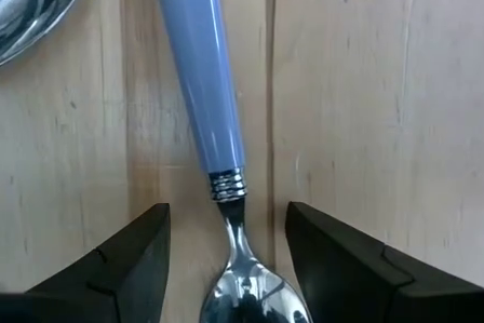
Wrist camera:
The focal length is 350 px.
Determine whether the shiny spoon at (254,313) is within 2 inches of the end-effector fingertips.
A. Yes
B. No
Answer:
A.
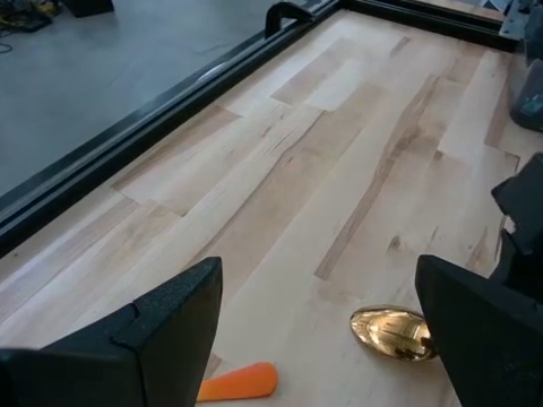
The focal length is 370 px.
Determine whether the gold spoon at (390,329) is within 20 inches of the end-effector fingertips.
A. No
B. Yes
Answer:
B.
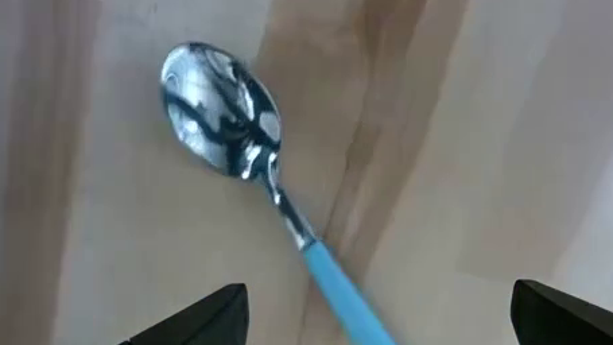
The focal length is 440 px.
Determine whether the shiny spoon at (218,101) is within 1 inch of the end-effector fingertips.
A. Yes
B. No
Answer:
B.
